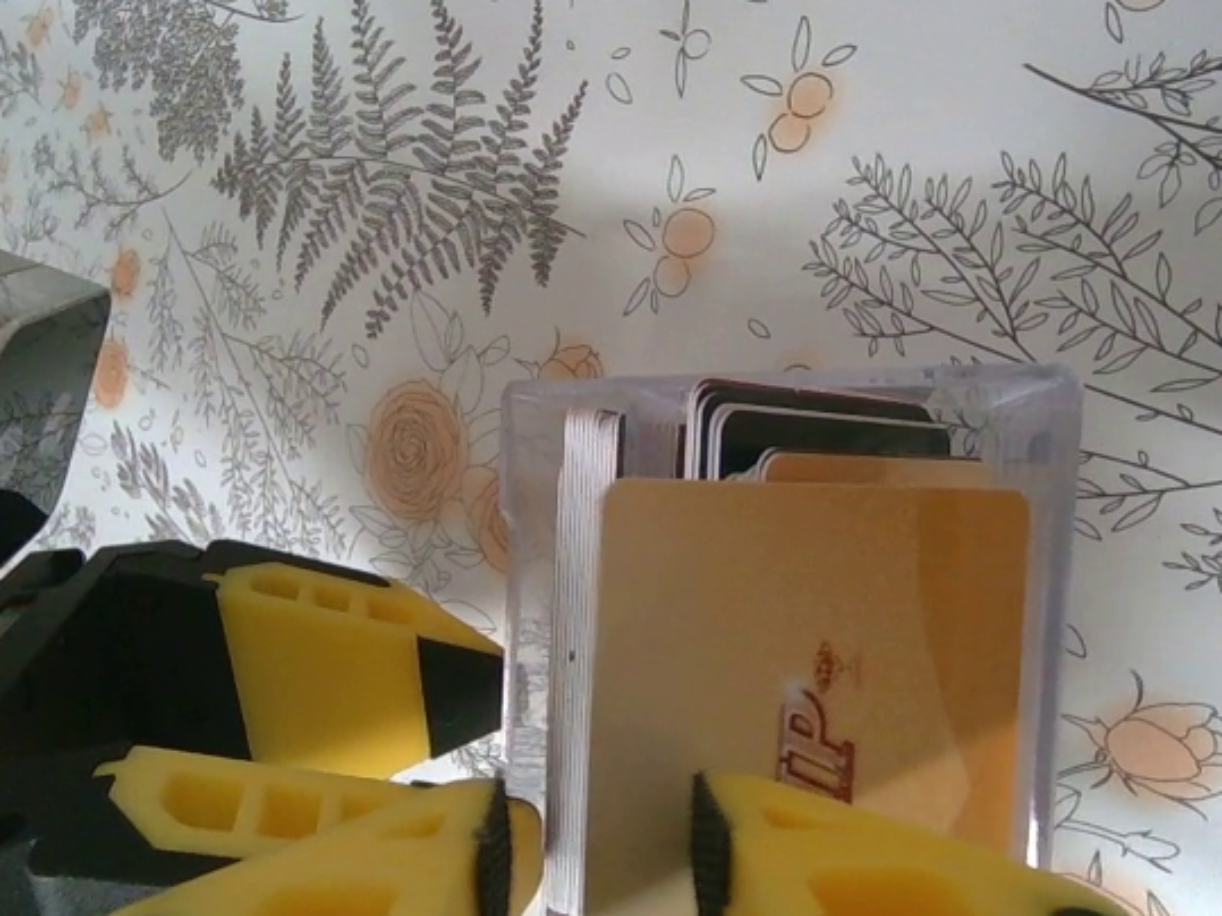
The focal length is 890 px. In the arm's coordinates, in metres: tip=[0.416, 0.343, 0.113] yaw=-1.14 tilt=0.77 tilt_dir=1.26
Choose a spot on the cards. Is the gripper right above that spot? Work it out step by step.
Cards: at (835, 617)
Going straight down, the gripper lands at: (624, 804)
Gap right in the image ≈ 0.018 m
Gap up in the image ≈ 0.020 m
Image right, in the arm's axes = (cos(yaw), sin(yaw)) = (cos(-1.14), sin(-1.14)) = (0.418, -0.909)
Image up, in the arm's axes = (-sin(yaw), cos(yaw)) = (0.909, 0.418)
Move = gap right × image right + gap up × image up = 0.018 × (0.418, -0.909) + 0.020 × (0.909, 0.418) = (0.026, -0.008) m
New position = tip + move = (0.416, 0.343) + (0.026, -0.008) = (0.442, 0.335) m
Length of the move = √(0.026² + (-0.008)²) = 0.027 m
Lined up (within 0.02 m)? 0.027 ≥ 0.02, so no
